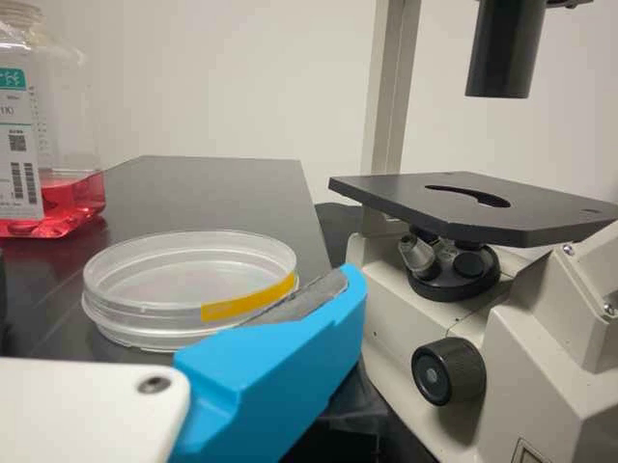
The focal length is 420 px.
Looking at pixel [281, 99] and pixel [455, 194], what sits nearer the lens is pixel [455, 194].
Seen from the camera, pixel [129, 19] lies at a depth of 104 cm.
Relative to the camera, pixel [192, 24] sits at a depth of 104 cm.
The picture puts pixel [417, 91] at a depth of 110 cm.
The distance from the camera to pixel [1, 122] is 26 cm.
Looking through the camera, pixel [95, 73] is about 108 cm away.
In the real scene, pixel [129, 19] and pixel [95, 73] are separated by 16 cm, point to point.
